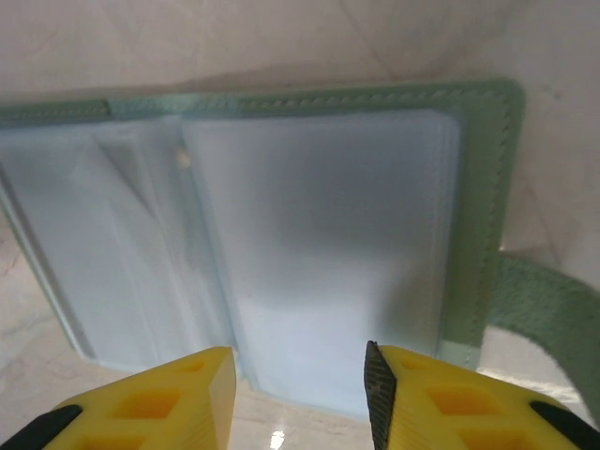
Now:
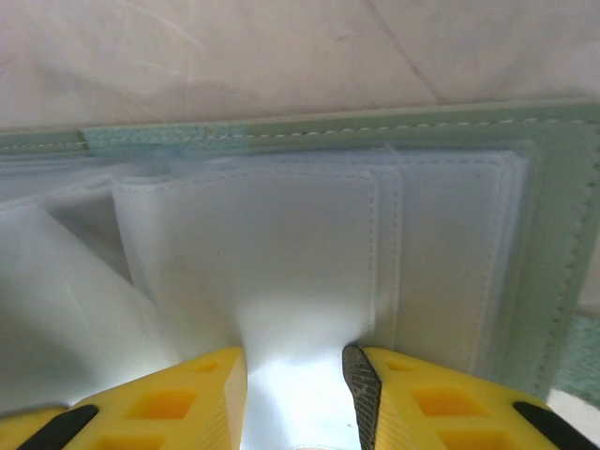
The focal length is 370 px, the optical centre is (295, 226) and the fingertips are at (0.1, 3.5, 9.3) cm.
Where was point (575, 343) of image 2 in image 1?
[501, 283]
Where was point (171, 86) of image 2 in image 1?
[184, 64]
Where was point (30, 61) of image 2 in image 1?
[67, 38]
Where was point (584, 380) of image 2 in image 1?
[510, 313]
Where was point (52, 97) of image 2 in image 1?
[83, 69]
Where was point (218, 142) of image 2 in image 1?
[217, 109]
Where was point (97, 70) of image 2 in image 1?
[123, 48]
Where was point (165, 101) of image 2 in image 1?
[179, 75]
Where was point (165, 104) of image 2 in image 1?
[178, 78]
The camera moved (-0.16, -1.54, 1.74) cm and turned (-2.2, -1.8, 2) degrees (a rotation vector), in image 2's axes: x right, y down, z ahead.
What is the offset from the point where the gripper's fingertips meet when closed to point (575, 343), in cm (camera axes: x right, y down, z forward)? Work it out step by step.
In image 1: (501, 283)
Lens distortion: small
With the camera's turn undone = (501, 283) rotated by (2.2, 1.8, -2) degrees = (517, 262)
Shift in y = 262 - 343 = -81 px
Pixels from centre = 262 - 226 = 36 px
Depth = (focal length × move down - pixels from centre × move ahead) / shift = (370 × (-1.54) - 36 × 1.74) / (-81) = (-569.8 - 62.64) / (-81) = -632.44 / (-81) = 7.8 cm
Right of the camera = (x - centre x) × depth / focal length = (575 - 295) × 7.8 / 370 = 5.9 cm
Down from the camera = (y - centre y) × depth / focal length = (343 - 226) × 7.8 / 370 = 2.5 cm
Offset = (right, down, depth) - fingertips = (5.9, 2.5, 7.8) - (0.1, 3.5, 9.3) = (5.8, -1.0, -1.5) cm
Between the fingers? no
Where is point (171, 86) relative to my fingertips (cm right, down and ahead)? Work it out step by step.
In image 1: (184, 64)
Lens distortion: small
With the camera's turn undone = (184, 64) rotated by (2.2, 1.8, -2) degrees = (189, 52)
Shift in y = 52 - 86 = -34 px
Pixels from centre = 52 - 226 = -174 px
Depth = (focal length × move down - pixels from centre × move ahead) / shift = (370 × (-1.54) - (-174) × 1.74) / (-34) = (-569.8 - (-302.76)) / (-34) = -267.04 / (-34) = 7.9 cm
Right of the camera = (x - centre x) × depth / focal length = (171 - 295) × 7.9 / 370 = -2.6 cm
Down from the camera = (y - centre y) × depth / focal length = (86 - 226) × 7.9 / 370 = -3.0 cm
Offset = (right, down, depth) - fingertips = (-2.6, -3.0, 7.9) - (0.1, 3.5, 9.3) = (-2.7, -6.5, -1.4) cm
Between the fingers? no
